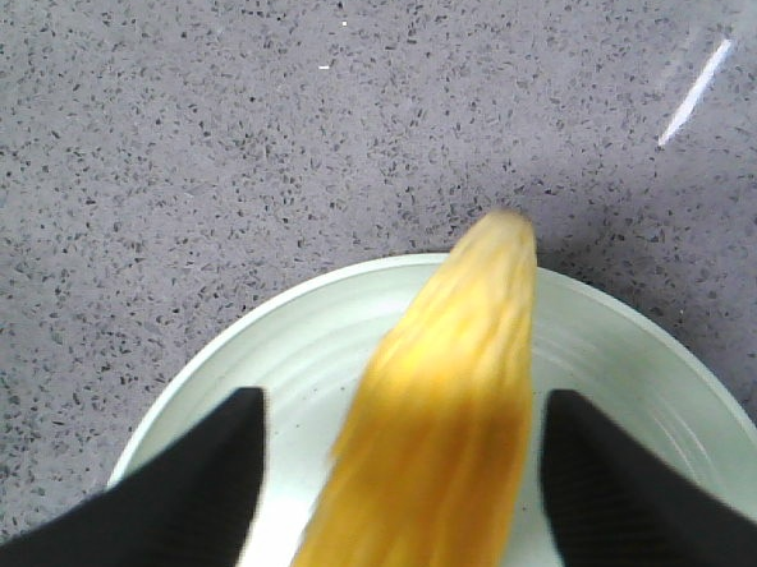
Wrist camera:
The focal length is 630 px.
Relative to the jaws and in their own frame, the corn near (407,528) is 0.0 centimeters left, 1.5 centimeters down and 0.7 centimeters back.
Looking through the camera, the white plate near (302,347) is about 19.7 centimeters away.
Seen from the wrist camera, the white plate near (302,347) is offset from the fingertips by 3.2 centimeters left.
